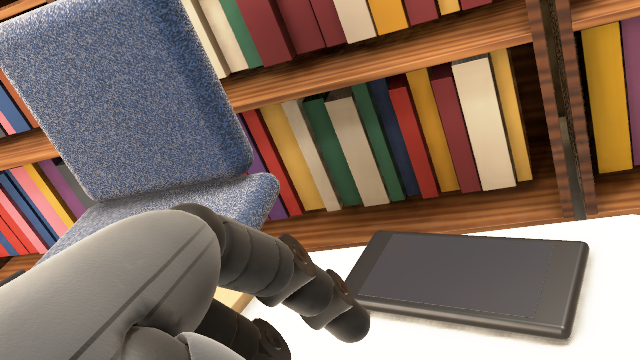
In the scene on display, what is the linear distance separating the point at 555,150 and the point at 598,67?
0.23 meters

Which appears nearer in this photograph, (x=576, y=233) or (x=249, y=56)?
(x=576, y=233)

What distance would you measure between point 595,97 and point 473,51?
36.6cm

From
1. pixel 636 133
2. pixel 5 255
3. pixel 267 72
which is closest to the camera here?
pixel 636 133

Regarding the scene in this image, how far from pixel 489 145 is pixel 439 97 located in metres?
0.20

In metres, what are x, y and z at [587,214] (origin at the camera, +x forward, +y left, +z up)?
(1.475, -0.719, -0.093)

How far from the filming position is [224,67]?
5.385ft

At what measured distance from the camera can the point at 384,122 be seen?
64.15 inches

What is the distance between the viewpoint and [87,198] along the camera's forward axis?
2.12 metres

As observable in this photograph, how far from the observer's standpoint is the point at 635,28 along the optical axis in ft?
4.26

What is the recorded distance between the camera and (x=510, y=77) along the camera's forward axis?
1.45 metres

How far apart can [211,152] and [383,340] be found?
2.789ft

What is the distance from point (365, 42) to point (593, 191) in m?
0.75

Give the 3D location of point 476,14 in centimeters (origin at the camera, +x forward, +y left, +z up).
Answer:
(148.4, -42.3, 44.7)

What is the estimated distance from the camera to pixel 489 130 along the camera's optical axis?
1.52 metres

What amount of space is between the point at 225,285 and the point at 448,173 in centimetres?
157.1

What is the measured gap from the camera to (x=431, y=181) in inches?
65.86

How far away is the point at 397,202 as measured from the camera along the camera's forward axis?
1.84 m

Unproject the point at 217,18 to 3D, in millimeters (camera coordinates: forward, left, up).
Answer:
(1573, 294, 463)

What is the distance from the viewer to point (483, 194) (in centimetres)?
171.1

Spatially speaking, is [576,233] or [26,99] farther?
[26,99]

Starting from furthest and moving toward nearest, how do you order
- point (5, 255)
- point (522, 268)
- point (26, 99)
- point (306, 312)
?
point (5, 255) → point (26, 99) → point (522, 268) → point (306, 312)

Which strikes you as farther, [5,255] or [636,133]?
[5,255]
